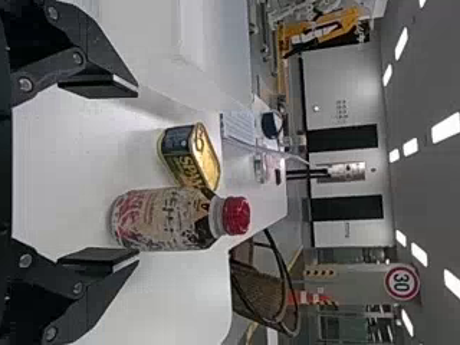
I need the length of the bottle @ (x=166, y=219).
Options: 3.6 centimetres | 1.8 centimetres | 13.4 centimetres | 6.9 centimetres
13.4 centimetres
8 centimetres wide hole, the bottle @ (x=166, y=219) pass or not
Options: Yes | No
Yes
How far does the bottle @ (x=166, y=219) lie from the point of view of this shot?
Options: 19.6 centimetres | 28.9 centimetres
28.9 centimetres
